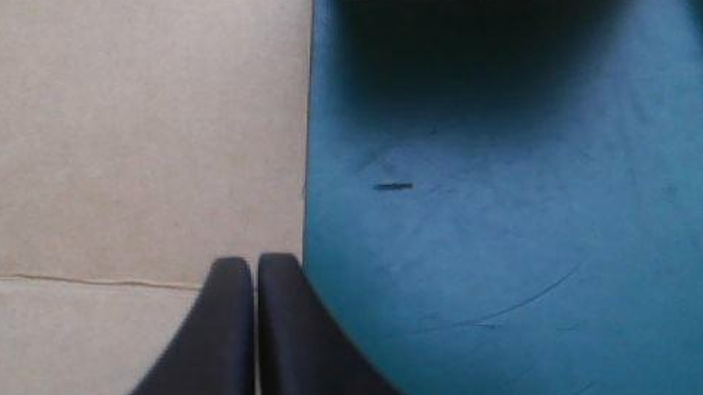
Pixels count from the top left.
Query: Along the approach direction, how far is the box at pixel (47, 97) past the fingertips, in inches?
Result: about 3.4in
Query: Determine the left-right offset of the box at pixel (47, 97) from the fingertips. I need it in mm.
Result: 54mm to the left
